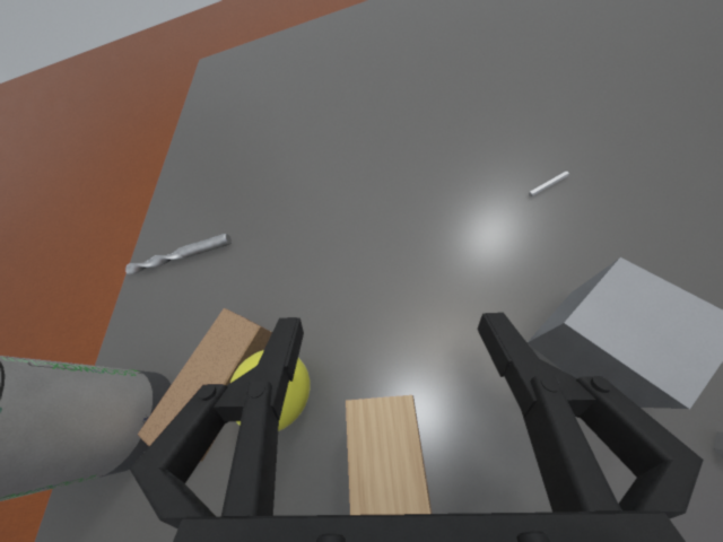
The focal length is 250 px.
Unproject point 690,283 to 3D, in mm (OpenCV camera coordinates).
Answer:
(172, 7, 132)

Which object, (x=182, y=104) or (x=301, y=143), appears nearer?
(x=301, y=143)

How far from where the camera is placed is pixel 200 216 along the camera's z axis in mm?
236

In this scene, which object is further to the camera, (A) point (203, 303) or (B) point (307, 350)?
(A) point (203, 303)

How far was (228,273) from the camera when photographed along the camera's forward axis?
0.20 metres

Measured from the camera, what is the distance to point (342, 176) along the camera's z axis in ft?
0.72

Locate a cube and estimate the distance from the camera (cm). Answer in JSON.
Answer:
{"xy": [636, 337], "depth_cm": 9.3}

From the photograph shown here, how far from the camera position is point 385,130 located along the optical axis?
0.24 metres

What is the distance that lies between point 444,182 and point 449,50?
19.5 centimetres

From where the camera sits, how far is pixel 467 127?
21.8cm

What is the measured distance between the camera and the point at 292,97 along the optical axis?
299 mm

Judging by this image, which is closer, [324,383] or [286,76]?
[324,383]

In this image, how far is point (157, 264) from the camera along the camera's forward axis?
0.699ft

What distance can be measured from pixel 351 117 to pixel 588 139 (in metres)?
0.20

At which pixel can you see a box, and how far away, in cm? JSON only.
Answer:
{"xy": [208, 367], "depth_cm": 14.3}

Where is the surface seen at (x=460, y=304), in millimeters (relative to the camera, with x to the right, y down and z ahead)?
(59, 20, 151)

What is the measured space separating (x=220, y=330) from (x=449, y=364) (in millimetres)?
134

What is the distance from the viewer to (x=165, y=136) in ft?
5.82

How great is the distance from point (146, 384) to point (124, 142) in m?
2.55

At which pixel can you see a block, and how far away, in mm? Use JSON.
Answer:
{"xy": [385, 457], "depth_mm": 96}
